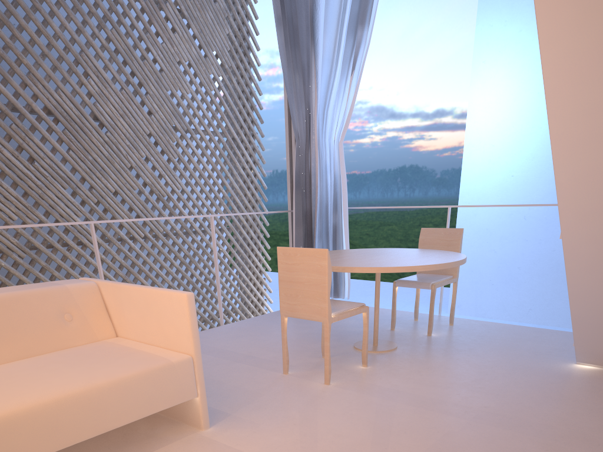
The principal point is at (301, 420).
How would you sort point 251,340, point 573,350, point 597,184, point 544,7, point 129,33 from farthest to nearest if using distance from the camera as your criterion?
point 129,33, point 251,340, point 573,350, point 597,184, point 544,7

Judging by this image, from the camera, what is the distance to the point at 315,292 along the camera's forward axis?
144 centimetres

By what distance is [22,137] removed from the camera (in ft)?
9.47

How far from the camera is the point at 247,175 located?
467cm

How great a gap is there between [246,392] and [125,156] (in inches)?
114

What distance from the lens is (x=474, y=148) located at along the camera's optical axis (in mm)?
7500

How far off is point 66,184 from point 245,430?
284cm

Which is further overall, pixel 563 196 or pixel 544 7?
pixel 563 196

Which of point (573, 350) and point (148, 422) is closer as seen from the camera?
point (148, 422)

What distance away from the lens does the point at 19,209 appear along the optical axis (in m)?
2.96

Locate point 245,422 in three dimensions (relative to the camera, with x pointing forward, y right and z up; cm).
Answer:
(129, -15, -1)

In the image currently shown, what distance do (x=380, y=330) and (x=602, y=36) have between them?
4.78 ft

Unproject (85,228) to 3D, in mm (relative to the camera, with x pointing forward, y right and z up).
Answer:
(3328, -1482, 1320)

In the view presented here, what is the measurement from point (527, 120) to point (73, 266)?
6.82 metres

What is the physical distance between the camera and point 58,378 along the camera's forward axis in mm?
1002

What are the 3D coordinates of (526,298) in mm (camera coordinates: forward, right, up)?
(7763, 3609, 1956)

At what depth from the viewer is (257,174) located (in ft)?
15.3

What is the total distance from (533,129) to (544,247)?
1644 millimetres

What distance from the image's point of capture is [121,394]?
3.40 ft

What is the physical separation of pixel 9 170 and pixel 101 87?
0.91m

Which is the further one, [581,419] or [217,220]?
[217,220]

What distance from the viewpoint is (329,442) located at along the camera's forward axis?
3.84 feet

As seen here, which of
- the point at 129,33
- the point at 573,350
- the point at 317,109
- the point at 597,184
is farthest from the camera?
the point at 129,33
